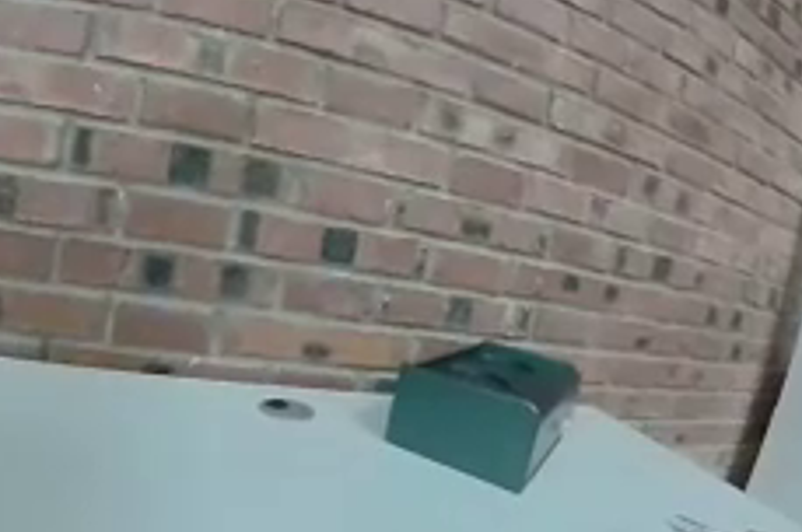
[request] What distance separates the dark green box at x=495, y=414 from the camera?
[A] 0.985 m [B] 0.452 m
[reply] B
